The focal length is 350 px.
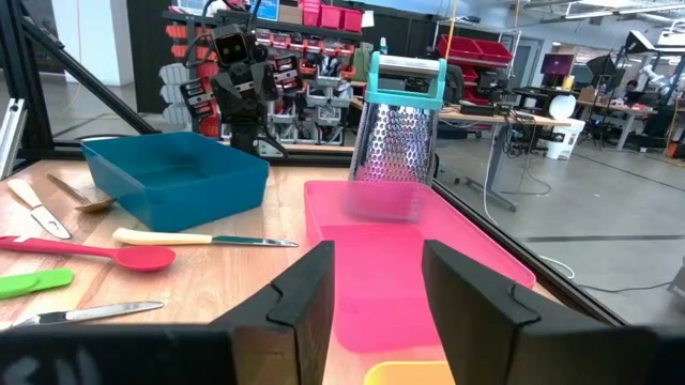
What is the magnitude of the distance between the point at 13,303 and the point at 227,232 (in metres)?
0.213

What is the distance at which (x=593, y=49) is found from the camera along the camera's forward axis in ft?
15.261

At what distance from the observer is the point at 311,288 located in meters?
0.071

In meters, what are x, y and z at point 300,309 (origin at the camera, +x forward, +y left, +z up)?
(0.062, 0.008, -0.021)

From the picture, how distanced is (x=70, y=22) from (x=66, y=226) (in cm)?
384.0

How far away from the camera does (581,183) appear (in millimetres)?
3588

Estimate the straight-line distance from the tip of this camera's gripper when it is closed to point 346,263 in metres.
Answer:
0.317

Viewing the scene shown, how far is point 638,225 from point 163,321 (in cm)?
342.5

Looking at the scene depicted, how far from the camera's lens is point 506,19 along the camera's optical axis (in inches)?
179.01

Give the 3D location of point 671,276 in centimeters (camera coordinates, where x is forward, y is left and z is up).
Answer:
(201.1, -194.0, -49.9)

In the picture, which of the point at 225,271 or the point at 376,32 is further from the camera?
the point at 376,32

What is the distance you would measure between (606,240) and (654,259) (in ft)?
0.892

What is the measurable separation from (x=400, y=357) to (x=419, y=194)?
0.269 m

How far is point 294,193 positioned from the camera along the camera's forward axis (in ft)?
2.001

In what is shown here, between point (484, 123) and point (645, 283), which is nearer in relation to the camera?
point (645, 283)

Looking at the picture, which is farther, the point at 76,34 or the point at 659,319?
the point at 76,34

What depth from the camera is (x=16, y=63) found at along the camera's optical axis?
0.555m

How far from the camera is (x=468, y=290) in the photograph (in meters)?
0.073

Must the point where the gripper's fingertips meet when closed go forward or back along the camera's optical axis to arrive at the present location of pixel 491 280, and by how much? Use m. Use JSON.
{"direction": "back", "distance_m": 0.035}

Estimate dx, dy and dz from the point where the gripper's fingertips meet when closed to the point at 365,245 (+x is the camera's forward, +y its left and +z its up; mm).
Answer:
(354, -18, -53)

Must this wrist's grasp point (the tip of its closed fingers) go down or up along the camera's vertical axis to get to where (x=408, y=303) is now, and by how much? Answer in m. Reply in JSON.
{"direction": "down", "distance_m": 0.070}

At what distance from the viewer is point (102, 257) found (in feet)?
1.256

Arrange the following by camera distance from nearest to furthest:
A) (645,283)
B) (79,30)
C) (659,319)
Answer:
(659,319)
(645,283)
(79,30)

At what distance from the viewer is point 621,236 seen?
7.980 ft

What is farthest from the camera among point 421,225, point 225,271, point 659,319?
point 659,319

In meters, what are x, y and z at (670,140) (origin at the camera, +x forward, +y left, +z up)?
(4.722, -4.543, 0.718)

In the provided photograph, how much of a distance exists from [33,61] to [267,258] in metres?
0.543
